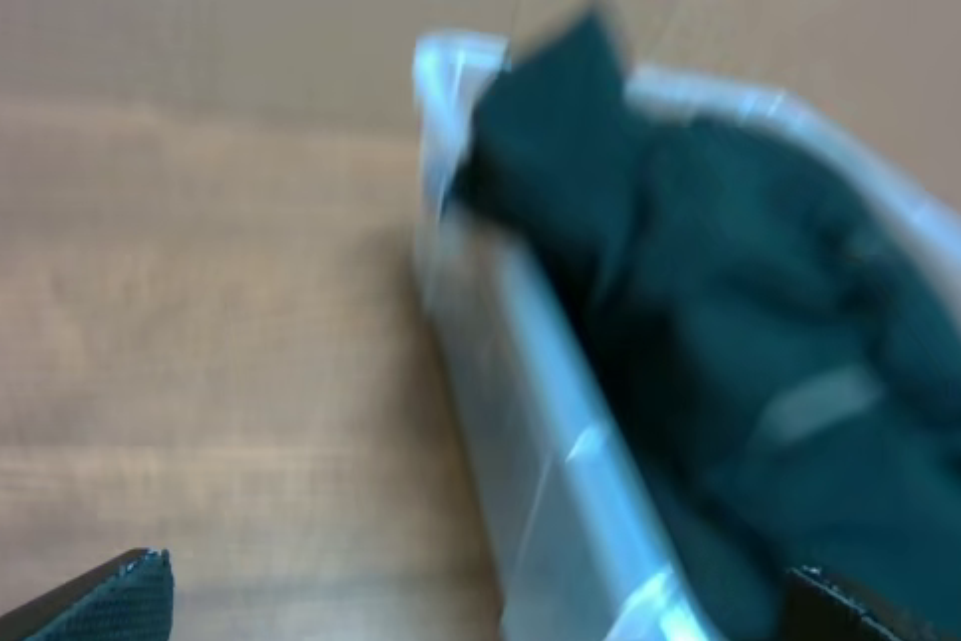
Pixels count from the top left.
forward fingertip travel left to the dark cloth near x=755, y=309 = 11.2 cm
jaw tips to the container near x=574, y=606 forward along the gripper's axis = 6.6 cm
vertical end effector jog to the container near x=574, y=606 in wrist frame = down: 7.4 cm
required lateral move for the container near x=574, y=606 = right
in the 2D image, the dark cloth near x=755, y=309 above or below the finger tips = above
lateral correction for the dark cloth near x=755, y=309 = right
